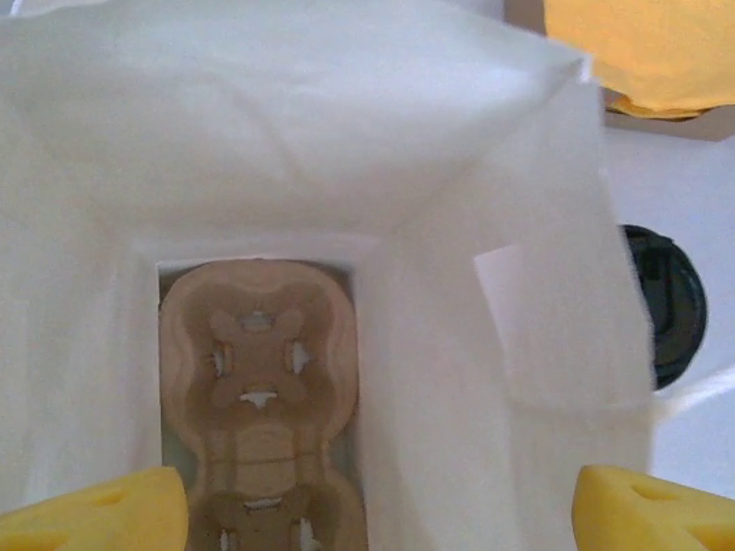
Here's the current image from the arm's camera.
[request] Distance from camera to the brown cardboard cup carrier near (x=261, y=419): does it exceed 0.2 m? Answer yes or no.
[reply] yes
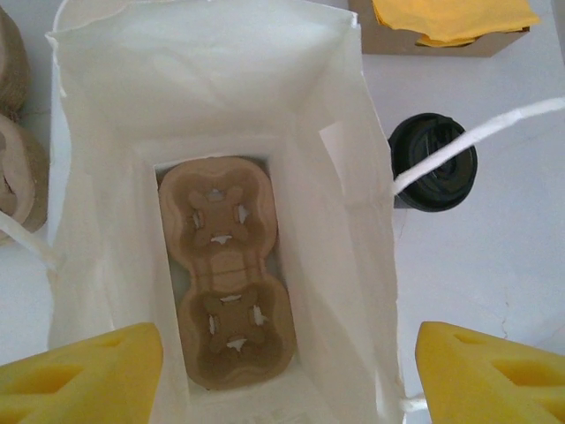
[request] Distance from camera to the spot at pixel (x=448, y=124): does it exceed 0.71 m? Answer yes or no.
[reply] no
